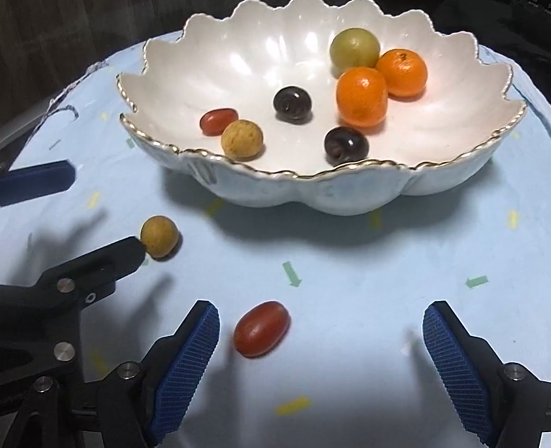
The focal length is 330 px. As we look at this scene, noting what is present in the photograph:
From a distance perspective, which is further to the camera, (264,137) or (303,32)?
(303,32)

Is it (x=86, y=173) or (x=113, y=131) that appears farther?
(x=113, y=131)

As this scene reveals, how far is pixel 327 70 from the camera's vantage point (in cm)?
29.0

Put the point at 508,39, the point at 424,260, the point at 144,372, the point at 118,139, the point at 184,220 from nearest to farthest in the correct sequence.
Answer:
the point at 144,372
the point at 424,260
the point at 184,220
the point at 118,139
the point at 508,39

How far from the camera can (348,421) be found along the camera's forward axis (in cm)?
11.9

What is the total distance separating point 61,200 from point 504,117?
1.036 feet

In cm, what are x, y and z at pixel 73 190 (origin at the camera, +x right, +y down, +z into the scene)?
(-16.1, -2.5, 22.0)

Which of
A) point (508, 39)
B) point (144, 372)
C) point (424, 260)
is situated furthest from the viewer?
point (508, 39)

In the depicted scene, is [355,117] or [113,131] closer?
[355,117]

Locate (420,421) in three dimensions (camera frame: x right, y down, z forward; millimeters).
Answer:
(61, 89, 114)

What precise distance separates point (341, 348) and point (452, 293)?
6.7cm

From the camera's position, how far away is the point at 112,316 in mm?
159

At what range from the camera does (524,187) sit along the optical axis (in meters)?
0.19

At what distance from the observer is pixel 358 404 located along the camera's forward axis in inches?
4.87

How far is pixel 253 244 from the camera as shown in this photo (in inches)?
7.17

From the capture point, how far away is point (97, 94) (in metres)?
0.31

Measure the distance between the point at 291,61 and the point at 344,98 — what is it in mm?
122

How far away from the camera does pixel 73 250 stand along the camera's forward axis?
0.19m

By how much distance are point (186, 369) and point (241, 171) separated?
75 millimetres

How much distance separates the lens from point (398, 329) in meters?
0.14

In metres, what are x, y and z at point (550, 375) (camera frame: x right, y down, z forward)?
(0.139, 0.083, 0.110)

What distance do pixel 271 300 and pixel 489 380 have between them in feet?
0.37

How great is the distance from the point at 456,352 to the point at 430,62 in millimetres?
267
